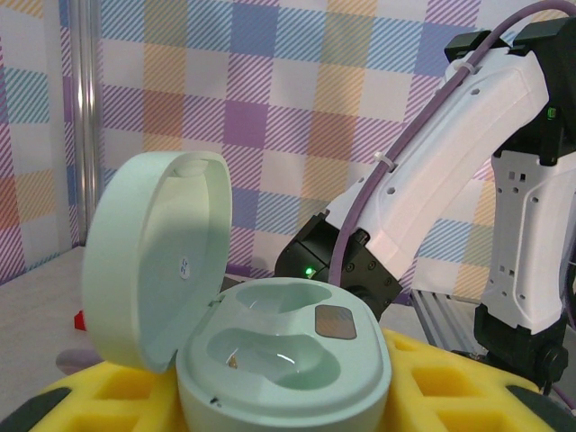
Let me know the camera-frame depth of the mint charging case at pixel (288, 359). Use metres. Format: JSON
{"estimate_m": 0.068}

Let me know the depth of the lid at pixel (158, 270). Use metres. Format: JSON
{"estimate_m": 0.072}

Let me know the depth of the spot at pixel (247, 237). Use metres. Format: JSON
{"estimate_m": 0.782}

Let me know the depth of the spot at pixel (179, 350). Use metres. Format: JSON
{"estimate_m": 0.068}

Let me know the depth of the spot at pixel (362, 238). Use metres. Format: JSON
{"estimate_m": 0.234}

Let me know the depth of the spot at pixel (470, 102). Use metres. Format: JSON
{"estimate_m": 0.243}

